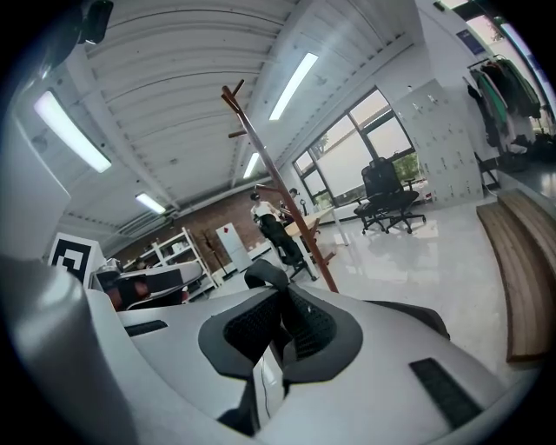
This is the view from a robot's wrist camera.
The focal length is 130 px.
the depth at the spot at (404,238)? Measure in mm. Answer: Close to 1410 mm.
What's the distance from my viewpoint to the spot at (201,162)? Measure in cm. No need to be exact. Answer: Somewhere near 251 cm.
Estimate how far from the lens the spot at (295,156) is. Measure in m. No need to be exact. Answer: It's roughly 4.22 m from the lens.
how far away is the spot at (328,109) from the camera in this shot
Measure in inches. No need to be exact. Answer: The spot at (328,109) sits about 94 in away.
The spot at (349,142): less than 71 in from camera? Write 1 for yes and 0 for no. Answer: 0
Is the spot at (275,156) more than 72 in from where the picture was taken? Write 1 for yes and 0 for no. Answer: 1
